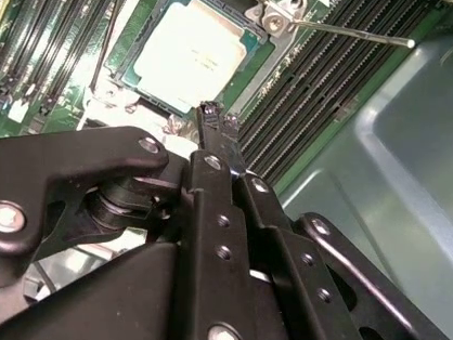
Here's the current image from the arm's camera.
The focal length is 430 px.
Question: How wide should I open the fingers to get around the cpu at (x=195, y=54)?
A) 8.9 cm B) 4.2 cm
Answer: B)

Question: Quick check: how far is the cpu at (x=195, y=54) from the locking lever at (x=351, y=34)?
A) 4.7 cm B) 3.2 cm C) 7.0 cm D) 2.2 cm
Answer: C)

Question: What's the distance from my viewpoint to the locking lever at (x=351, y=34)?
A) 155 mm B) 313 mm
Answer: A)

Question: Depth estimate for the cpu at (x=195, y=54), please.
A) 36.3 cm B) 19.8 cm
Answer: B)

